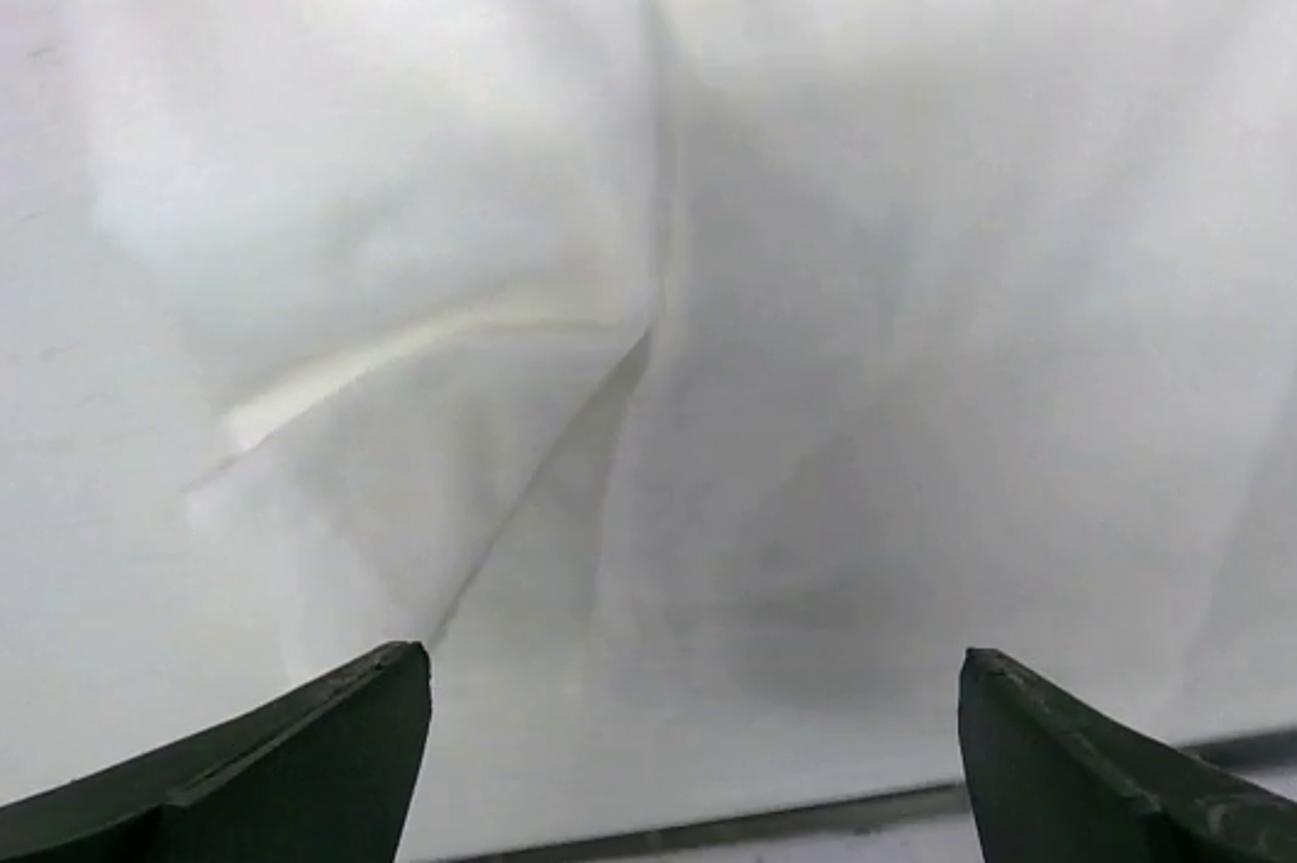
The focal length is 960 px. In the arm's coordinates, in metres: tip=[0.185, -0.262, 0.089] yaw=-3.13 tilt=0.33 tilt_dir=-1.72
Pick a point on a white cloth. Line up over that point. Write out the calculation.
White cloth: pixel (722, 344)
Where the gripper would land: (684, 452)
Error right in the image ~ 0.008 m
Error up in the image ~ 0.026 m
Image right, in the arm's axes = (cos(yaw), sin(yaw)) = (cos(-3.13), sin(-3.13)) = (-1.000, -0.012)
Image up, in the arm's axes = (-sin(yaw), cos(yaw)) = (0.012, -1.000)
Move = error right * image right + error up * image up = 0.008 * (-1.000, -0.012) + 0.026 * (0.012, -1.000) = (-0.008, -0.026) m
New position = tip + move = (0.185, -0.262) + (-0.008, -0.026) = (0.177, -0.288) m
Length of the move = sqrt((-0.008)**2 + (-0.026)**2) = 0.027 m
Lined up before the move (within 0.02 m)? 0.027 >= 0.02, so no
